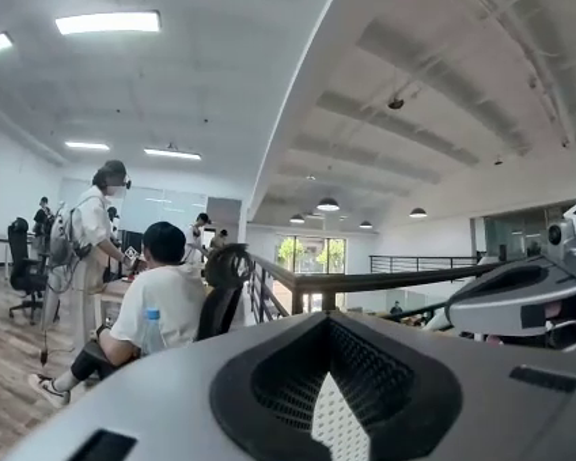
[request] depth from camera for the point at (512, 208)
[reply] 360.7 centimeters
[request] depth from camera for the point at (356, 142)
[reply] 445.9 centimeters
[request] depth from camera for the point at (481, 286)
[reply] 11.9 centimeters
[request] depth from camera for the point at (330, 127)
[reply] 400.4 centimeters
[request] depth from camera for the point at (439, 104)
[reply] 264.1 centimeters
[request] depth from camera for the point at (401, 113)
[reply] 320.6 centimeters
